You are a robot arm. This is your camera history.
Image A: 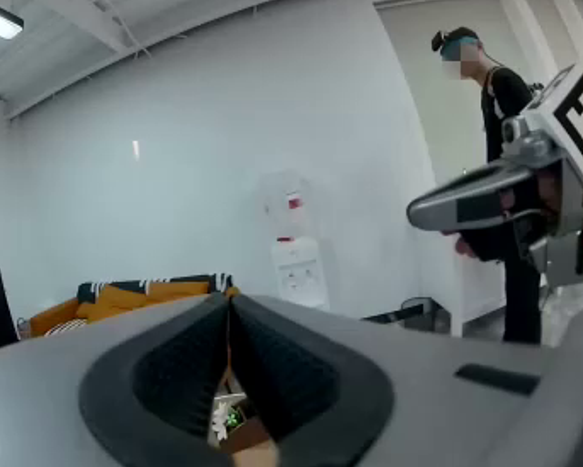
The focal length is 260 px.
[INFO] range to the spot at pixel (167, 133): 1.91 metres.
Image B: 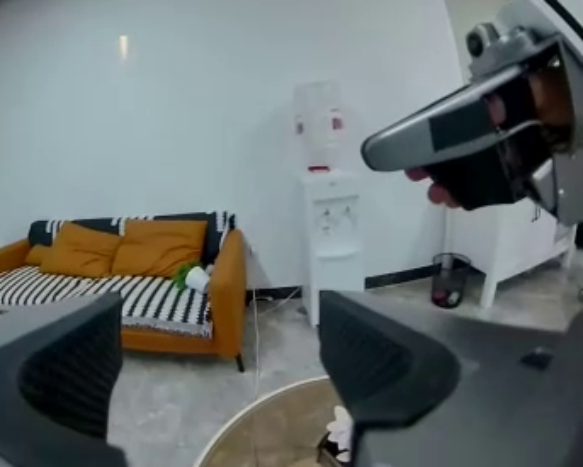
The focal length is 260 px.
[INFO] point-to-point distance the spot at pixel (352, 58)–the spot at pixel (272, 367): 1.86 metres.
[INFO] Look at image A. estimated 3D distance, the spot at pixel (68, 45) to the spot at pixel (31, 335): 2.77 metres.
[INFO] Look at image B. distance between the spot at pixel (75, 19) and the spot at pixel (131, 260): 1.86 metres.
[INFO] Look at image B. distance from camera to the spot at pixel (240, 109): 1.44 metres.
